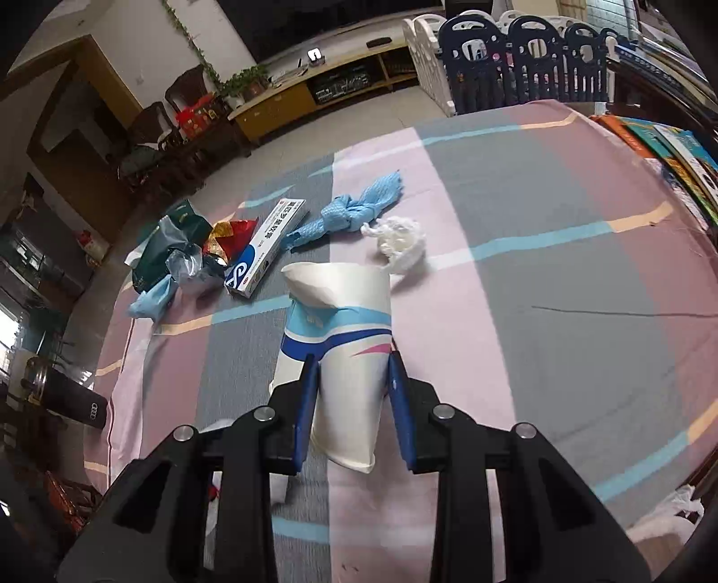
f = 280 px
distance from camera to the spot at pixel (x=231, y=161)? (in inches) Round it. About 83 inches
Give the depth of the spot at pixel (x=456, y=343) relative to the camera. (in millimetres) About 194 millimetres
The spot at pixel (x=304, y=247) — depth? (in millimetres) About 315 millimetres
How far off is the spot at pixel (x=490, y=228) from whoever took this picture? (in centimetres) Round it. About 23 centimetres
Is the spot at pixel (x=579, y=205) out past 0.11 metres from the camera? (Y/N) Y
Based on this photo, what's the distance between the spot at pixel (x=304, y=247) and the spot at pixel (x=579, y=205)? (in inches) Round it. About 12 inches
